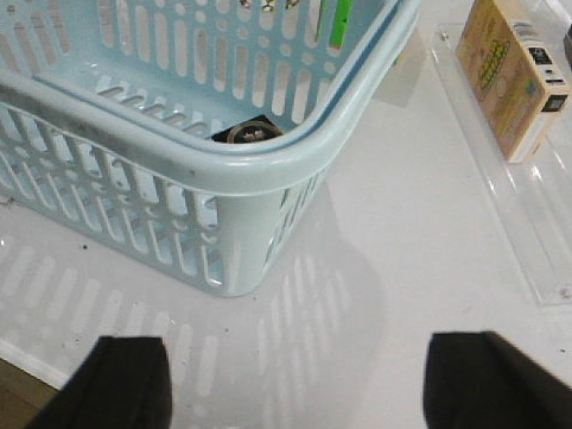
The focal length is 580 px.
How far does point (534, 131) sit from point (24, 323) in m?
0.422

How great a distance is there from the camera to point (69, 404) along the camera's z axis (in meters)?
0.089

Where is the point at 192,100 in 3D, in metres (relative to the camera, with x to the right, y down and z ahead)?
(-0.084, -0.103, 0.529)

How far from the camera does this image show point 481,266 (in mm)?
462

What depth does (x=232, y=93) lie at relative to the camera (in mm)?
507

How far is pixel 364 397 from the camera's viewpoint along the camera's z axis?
0.390 metres

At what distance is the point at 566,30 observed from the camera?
1.709 feet

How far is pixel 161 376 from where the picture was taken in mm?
104

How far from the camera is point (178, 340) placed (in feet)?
1.317

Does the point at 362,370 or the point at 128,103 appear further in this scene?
the point at 128,103

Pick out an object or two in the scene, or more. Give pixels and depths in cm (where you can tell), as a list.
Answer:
- small dark tissue pack (246, 133): 47.4 cm
- clear tray (555, 246)

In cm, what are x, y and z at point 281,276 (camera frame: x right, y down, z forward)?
(-0.3, 4.7, 43.9)

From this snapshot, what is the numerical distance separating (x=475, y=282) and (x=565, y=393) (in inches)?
15.03

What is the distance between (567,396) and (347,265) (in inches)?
14.39

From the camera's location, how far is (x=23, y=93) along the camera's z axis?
27.2 centimetres

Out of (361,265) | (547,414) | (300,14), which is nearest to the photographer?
(547,414)

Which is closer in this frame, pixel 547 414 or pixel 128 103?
pixel 547 414

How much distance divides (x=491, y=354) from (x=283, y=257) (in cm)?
35.0
